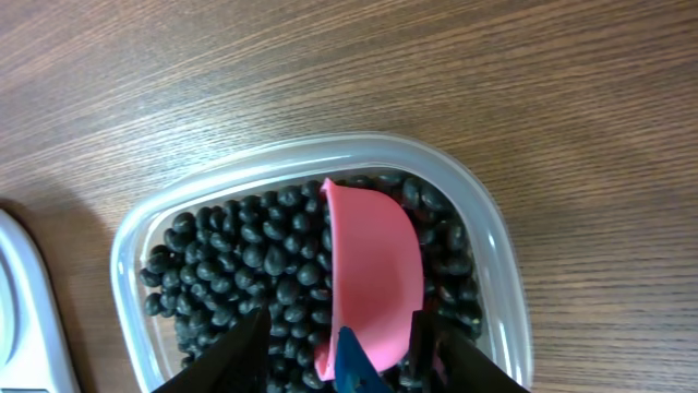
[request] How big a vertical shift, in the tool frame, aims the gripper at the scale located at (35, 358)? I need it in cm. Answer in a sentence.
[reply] The up/down offset of the scale from the tool axis, in the tool frame, is 15.6 centimeters down.
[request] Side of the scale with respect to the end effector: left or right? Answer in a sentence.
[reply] To reach the scale, the hand has to go left.
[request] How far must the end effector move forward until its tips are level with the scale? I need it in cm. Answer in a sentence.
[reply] To be level with the scale, the gripper must still advance 12.1 centimeters.
